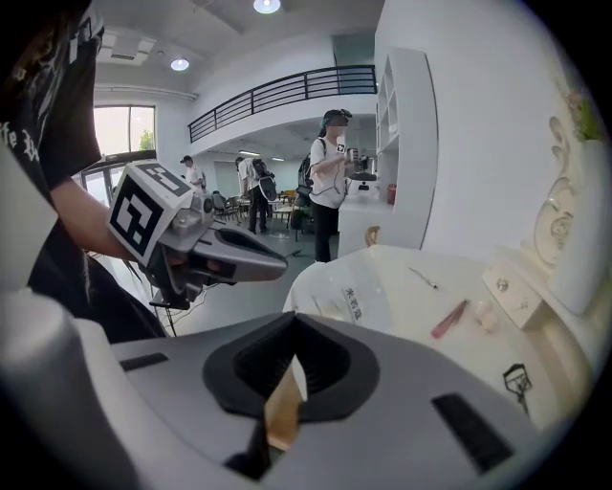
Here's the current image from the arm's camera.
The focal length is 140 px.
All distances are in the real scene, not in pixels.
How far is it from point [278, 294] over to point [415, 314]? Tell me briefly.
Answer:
1.30 m or so.
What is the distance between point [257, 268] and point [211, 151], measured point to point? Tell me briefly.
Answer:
Just about 5.30 m.
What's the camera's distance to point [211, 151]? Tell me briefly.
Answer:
3.64 m.
